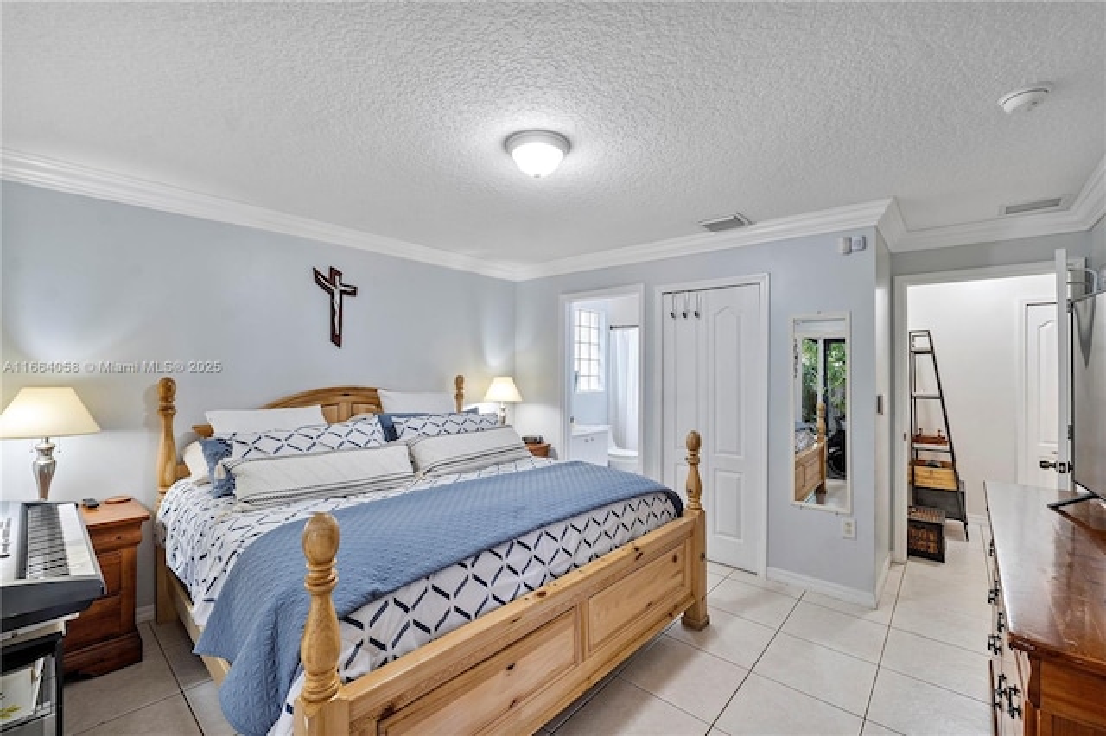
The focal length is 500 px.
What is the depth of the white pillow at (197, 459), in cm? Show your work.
Opposite edges: (189, 443), (201, 483)
Physical size ≈ 22.3 cm
Apparent size = sqrt((201 - 189)^2 + (483 - 443)^2) = 42 px
Depth = focal length * physical size / apparent size = 500 * 22.3 / 42 = 265.5 cm
